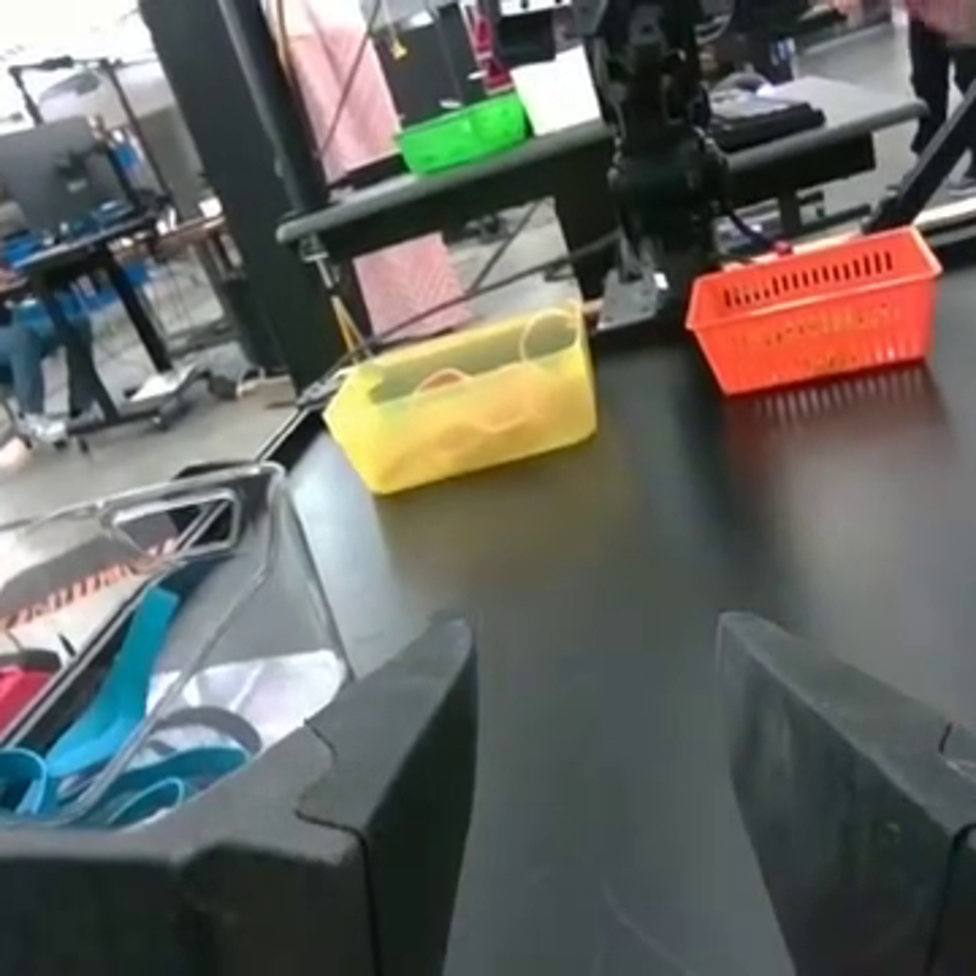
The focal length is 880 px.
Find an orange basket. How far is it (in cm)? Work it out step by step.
Position in the image: (803, 315)
Edge pixels: (698, 341), (933, 289)
Span in pixels = √((933 - 698)² + (341 - 289)²) = 241 px
Actual span ≈ 14.1 cm
Distance from the camera = focal length × actual span / span in pixels = 880 × 14.1 / 241 = 51.5 cm
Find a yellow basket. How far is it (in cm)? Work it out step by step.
Position in the image: (467, 402)
Edge pixels: (334, 438), (590, 368)
Span in pixels = √((590 - 334)² + (438 - 368)²) = 265 px
Actual span ≈ 18.1 cm
Distance from the camera = focal length × actual span / span in pixels = 880 × 18.1 / 265 = 60.1 cm
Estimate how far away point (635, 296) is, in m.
0.790
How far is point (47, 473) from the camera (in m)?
4.569
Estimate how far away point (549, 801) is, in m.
0.322
